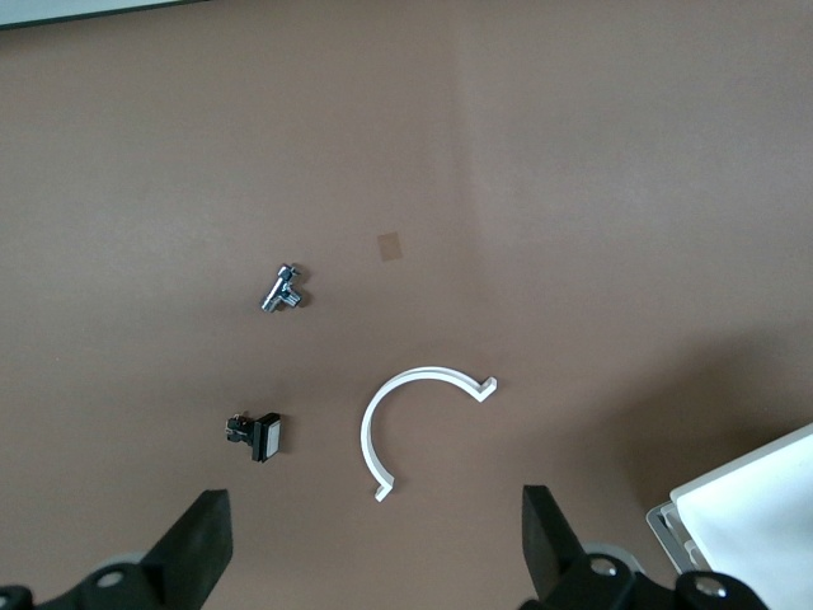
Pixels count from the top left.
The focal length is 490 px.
The left/right gap between the gripper fingers and the white strip at [478, 390] measures 8.6 centimeters to the right.
To be level with the white strip at [478, 390], the gripper must still advance 38.4 centimeters.
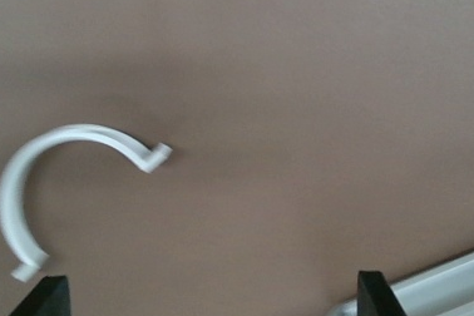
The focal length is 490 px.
The left/right gap between the gripper fingers and the white strip measures 21.8 centimeters to the left.
To be level with the white strip, the gripper must still advance 29.8 centimeters.
